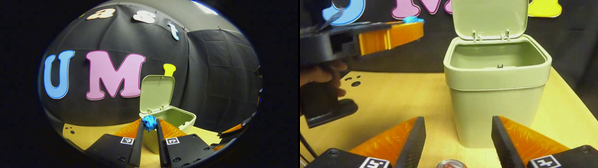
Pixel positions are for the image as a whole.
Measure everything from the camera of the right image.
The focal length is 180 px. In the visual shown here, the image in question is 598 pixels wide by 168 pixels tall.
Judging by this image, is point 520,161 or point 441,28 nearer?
point 520,161

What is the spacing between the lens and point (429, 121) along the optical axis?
0.54 metres

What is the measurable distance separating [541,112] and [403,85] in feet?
1.82

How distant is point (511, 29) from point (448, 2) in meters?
0.26

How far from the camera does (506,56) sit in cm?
45.6

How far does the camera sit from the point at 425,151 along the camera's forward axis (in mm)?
434

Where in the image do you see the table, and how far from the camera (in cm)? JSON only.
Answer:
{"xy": [413, 100], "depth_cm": 64.2}

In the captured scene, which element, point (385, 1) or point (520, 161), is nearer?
point (520, 161)

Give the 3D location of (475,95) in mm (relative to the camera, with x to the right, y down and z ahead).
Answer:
(46, 24, 298)

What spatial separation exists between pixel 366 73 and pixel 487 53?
2.243ft

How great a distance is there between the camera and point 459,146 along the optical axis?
0.44m

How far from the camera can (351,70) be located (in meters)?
0.86

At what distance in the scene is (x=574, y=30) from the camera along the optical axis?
1.784ft

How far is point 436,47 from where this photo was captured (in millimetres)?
677

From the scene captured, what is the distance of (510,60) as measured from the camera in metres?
0.46

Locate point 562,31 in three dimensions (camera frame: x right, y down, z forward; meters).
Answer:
(0.460, -0.216, 0.557)

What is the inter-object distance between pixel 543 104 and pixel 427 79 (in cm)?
48.3

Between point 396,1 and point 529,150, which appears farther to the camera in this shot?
point 396,1

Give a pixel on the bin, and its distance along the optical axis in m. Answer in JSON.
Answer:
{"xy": [496, 92], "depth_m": 0.284}
